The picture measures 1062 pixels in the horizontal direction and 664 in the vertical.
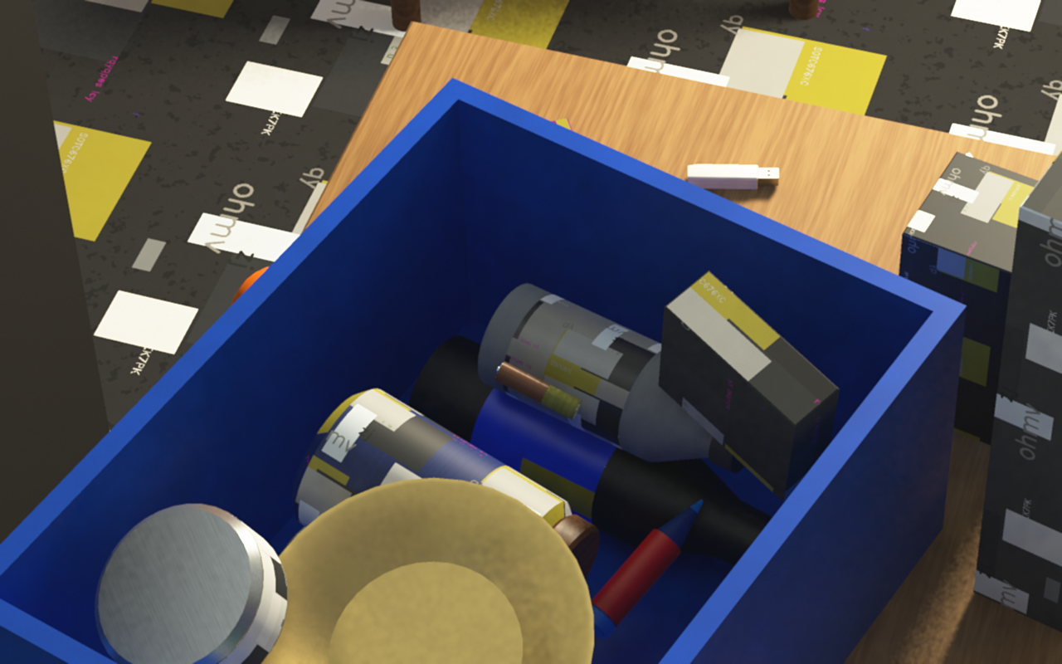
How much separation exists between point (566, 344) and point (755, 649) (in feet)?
0.680

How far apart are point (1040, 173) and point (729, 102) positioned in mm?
186

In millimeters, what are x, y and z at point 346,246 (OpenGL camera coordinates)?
(-92, 43, -1669)

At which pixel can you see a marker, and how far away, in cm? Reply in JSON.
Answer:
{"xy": [640, 572], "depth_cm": 165.6}

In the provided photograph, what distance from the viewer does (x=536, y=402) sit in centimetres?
168.0

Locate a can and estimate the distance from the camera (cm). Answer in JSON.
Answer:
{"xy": [191, 591], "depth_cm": 150.8}

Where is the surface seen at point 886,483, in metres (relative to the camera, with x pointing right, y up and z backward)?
(0.172, -0.073, -1.610)

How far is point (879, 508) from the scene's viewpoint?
5.303ft

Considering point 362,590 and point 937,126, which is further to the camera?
point 937,126

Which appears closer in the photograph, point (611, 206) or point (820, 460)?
point (820, 460)

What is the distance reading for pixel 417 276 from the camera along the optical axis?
5.753 ft

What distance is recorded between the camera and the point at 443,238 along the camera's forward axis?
5.779 feet

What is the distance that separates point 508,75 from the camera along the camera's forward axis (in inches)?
77.46

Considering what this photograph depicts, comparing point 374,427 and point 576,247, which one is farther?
point 576,247

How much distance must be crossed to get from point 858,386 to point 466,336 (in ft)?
0.824

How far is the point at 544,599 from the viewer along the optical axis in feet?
4.997

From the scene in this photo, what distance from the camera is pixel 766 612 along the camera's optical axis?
5.018ft

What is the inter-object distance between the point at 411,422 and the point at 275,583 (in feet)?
0.381

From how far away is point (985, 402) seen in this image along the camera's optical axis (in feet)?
5.722
